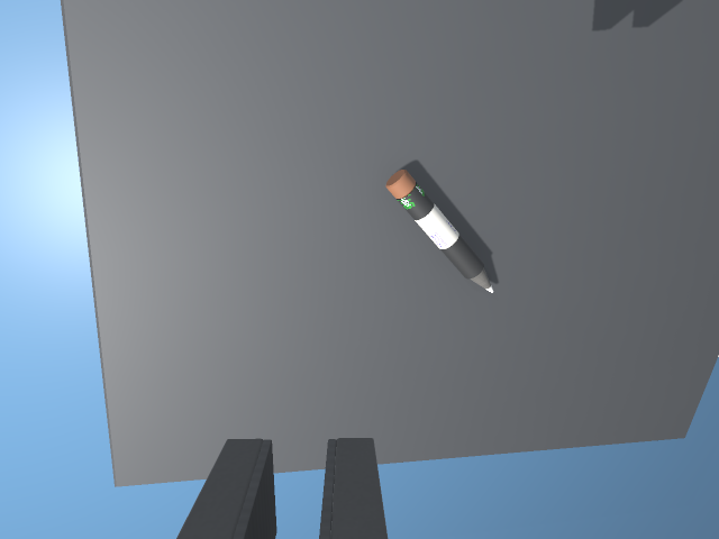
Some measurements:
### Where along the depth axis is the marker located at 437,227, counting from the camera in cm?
Depth: 30.6 centimeters.

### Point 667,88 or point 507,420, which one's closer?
I'd say point 667,88.

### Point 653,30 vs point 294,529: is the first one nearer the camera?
Yes.

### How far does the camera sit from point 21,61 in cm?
The depth is 79.1 centimeters.

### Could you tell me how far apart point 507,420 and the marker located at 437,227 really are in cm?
19.9 centimeters

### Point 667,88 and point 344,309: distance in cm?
It comes to 26.9 centimeters.

